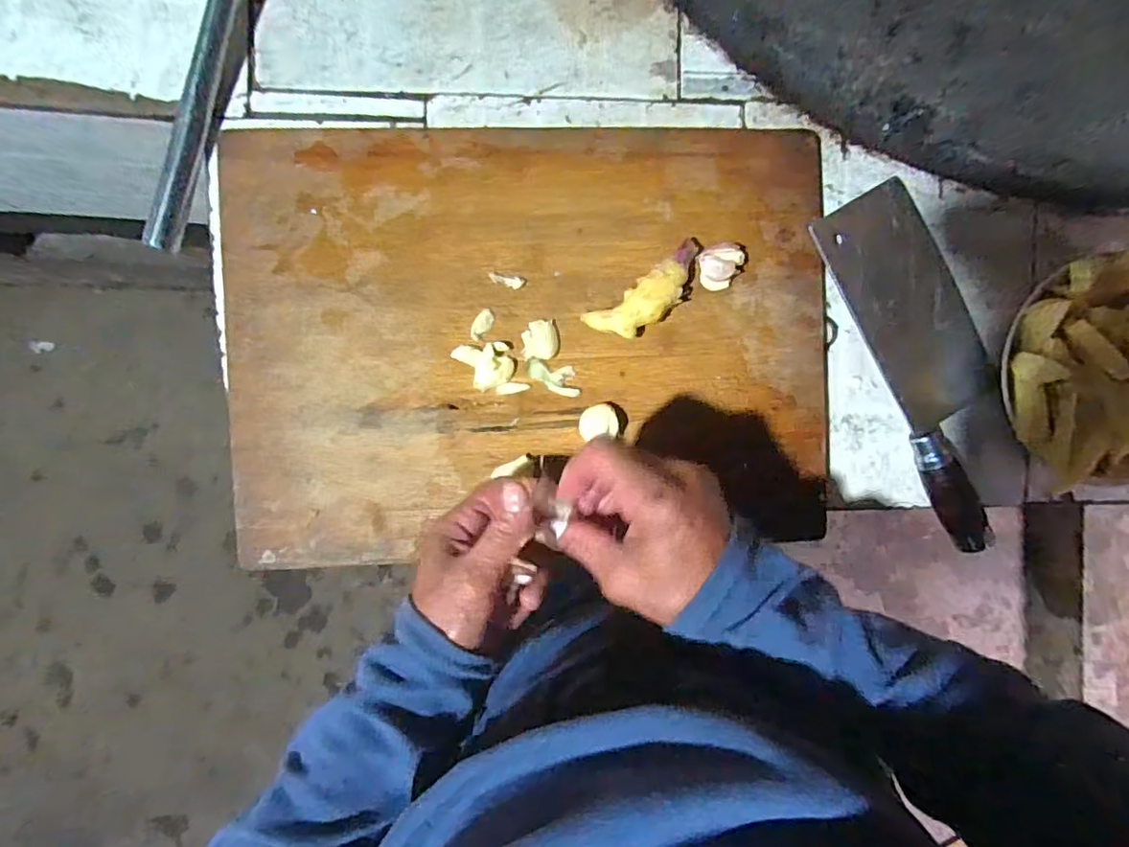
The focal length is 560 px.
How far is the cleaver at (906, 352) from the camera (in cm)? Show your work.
Edge pixels: (841, 206), (989, 541)
Real size ≈ 29.5 cm
Apparent size = √((989 − 841)² + (541 − 206)²) = 366 px
Depth = focal length × real size / apparent size = 560 × 29.5 / 366 = 45.1 cm
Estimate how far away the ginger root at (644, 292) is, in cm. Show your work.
Edge pixels: (588, 326), (700, 245)
Real size ≈ 10.3 cm
Apparent size = √((700 − 588)² + (326 − 245)²) = 138 px
Depth = focal length × real size / apparent size = 560 × 10.3 / 138 = 41.8 cm
